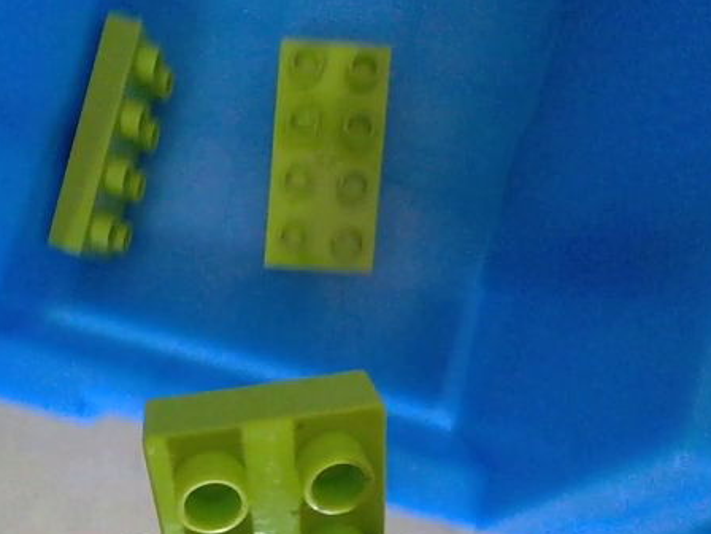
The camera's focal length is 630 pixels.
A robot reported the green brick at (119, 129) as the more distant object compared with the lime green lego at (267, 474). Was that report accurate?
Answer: Yes.
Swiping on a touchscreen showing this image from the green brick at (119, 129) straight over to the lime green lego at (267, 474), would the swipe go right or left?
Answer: Right.
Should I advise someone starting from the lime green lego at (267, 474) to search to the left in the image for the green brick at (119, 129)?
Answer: Yes.
